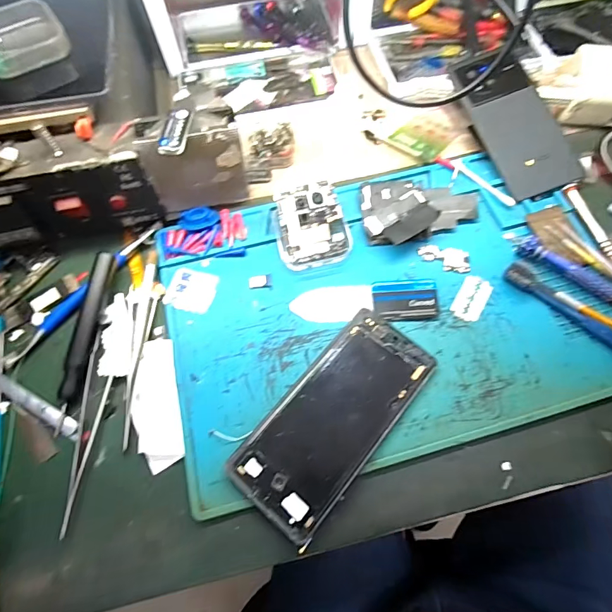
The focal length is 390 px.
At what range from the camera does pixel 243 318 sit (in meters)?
0.330

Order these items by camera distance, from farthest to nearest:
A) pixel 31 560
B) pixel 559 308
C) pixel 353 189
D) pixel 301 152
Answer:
pixel 301 152
pixel 353 189
pixel 559 308
pixel 31 560

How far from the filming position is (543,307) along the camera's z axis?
1.069 feet

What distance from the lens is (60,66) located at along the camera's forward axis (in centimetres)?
31.2

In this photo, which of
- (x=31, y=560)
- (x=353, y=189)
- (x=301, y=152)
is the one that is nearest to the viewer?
(x=31, y=560)

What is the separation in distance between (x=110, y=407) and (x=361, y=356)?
0.197 meters

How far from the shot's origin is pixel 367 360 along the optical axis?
30.4 cm

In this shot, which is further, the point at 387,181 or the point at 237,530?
the point at 387,181

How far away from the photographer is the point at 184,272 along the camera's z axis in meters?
0.350

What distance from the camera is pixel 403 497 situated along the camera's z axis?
0.898ft

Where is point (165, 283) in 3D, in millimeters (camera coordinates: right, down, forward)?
(-123, -20, 344)

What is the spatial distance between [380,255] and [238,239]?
0.130m

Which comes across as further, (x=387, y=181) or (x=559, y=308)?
(x=387, y=181)

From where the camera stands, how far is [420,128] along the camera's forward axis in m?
0.412

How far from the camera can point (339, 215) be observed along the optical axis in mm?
350

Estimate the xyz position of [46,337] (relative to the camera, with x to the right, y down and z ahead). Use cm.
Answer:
(-21.4, 2.6, 32.3)

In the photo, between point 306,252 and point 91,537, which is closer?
point 91,537

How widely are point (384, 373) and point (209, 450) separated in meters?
0.141

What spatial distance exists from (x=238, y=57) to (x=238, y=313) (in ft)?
1.066

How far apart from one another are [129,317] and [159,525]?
0.518 feet

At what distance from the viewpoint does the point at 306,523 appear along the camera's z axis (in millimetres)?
259

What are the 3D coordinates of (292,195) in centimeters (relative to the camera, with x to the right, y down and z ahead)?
(-1.2, -9.8, 34.7)

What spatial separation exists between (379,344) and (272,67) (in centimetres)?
35.3
